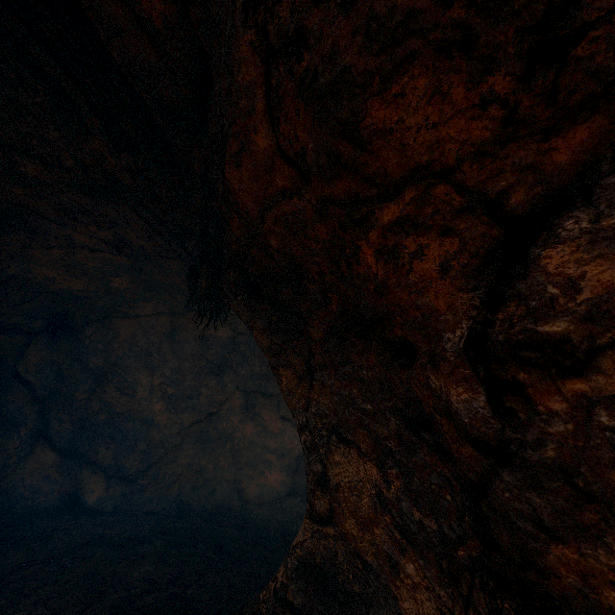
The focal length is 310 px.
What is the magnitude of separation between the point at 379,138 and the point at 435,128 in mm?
167

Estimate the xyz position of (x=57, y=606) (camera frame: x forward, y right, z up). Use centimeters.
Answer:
(343, -279, -334)

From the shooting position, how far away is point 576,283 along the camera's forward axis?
75cm

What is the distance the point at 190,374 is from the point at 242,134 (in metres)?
7.05

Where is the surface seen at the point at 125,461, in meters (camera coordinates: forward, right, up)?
(6.72, -3.98, -3.37)

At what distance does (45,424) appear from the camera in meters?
6.44

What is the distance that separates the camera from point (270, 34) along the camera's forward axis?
1.25 metres

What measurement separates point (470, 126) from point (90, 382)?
809 cm

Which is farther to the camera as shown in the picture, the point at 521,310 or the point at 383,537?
the point at 383,537

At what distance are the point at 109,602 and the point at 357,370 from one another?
13.6 feet

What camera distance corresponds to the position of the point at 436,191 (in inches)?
39.3

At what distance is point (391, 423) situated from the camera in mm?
2029

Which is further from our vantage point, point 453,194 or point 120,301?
point 120,301

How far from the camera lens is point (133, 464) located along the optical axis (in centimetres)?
673

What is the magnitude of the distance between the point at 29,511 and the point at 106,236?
5.50 meters

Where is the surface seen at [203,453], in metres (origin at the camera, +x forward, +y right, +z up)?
(7.04, -2.39, -3.33)

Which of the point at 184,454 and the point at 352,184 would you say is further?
the point at 184,454

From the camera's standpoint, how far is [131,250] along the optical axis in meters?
5.25

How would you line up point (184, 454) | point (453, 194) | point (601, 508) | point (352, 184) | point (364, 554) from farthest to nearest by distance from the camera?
point (184, 454) > point (364, 554) > point (352, 184) > point (453, 194) > point (601, 508)

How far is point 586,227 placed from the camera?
0.77 meters

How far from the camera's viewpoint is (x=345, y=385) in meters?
2.51

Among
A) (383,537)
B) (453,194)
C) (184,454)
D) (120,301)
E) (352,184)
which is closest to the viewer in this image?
(453,194)

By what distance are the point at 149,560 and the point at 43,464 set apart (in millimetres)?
3611
